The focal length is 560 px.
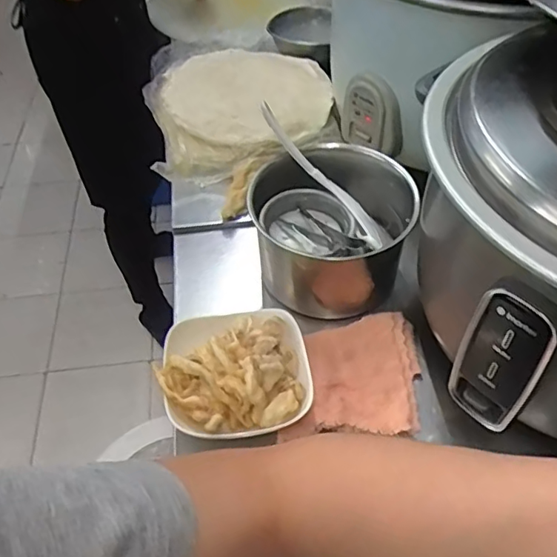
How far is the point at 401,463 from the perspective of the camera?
283 mm

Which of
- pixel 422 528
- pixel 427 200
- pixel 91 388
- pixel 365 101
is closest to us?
pixel 422 528

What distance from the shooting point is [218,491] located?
0.917 feet

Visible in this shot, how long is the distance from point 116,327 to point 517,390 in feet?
4.472

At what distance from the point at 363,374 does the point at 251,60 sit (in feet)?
2.016

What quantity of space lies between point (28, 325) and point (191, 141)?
114.0 cm

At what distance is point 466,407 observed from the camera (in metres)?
0.543

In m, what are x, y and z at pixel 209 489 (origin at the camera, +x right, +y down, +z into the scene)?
(-0.035, 0.106, 0.278)

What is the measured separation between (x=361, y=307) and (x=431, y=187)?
0.617 feet

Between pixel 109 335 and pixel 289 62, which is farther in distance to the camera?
pixel 109 335

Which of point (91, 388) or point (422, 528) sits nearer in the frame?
point (422, 528)

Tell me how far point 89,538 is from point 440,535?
160mm

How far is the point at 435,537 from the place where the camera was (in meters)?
0.266

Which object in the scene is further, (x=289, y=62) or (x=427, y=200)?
(x=289, y=62)

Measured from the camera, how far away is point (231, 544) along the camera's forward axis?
0.906 ft

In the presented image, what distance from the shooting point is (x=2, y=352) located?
1693mm

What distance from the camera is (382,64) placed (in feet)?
2.565

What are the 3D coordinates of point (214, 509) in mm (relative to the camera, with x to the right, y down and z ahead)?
(-32, 115, 277)

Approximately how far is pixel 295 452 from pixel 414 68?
642 millimetres

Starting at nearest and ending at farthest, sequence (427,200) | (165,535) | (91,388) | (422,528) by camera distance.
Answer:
(165,535)
(422,528)
(427,200)
(91,388)

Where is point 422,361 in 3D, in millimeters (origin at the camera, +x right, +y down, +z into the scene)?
(165, 95, 637)

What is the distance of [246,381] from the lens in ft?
1.765

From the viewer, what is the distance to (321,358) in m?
0.615
